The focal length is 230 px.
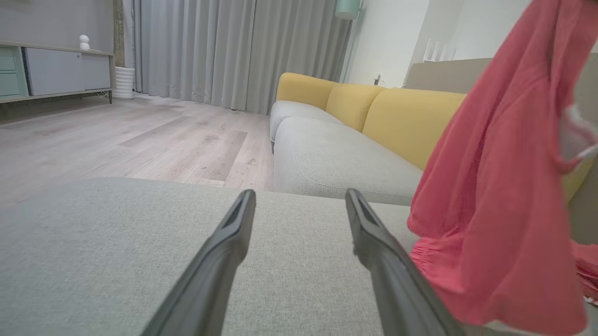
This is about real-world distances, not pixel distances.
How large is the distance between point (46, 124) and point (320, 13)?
3.29 meters

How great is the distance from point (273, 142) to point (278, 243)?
1639 mm

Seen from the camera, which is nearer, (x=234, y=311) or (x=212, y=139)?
(x=234, y=311)

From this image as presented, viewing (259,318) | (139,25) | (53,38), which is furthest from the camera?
(139,25)

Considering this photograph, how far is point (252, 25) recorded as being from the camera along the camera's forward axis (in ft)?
10.26

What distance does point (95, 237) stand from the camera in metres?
0.24

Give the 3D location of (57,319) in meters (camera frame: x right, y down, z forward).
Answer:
(-0.183, 0.108, 0.160)

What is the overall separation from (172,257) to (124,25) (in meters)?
3.82

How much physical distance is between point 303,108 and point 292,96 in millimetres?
727

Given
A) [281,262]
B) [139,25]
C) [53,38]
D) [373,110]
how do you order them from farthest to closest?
[139,25] > [53,38] > [373,110] > [281,262]

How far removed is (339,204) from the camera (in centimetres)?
43.5

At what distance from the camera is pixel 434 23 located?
163.2cm

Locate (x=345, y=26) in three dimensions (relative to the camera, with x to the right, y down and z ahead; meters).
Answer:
(0.677, -2.201, 3.265)

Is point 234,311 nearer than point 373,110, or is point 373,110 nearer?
point 234,311

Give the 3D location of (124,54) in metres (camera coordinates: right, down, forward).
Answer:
(-2.099, -1.490, 2.658)

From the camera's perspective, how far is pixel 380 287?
0.07 m

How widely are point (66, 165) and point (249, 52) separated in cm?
282.7

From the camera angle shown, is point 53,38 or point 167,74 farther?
point 167,74

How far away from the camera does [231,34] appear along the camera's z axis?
123.66 inches

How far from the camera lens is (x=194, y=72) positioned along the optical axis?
3277 millimetres

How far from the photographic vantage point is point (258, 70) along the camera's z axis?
336.9 cm

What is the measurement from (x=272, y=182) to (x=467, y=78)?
1240 millimetres

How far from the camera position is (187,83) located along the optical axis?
3327 mm
